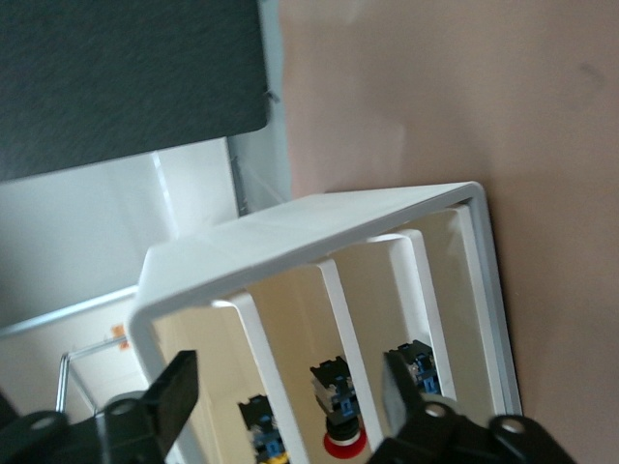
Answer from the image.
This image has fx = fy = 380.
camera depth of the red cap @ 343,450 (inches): 12
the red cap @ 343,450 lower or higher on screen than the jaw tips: lower
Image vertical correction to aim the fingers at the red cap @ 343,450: down
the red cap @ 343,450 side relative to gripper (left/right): right
